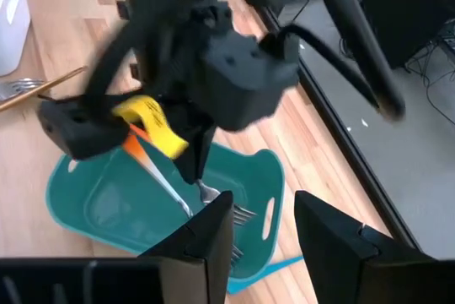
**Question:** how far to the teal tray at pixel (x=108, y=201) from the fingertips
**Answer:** 24.5 centimeters

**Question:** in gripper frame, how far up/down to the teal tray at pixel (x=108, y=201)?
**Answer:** 9.6 centimeters down

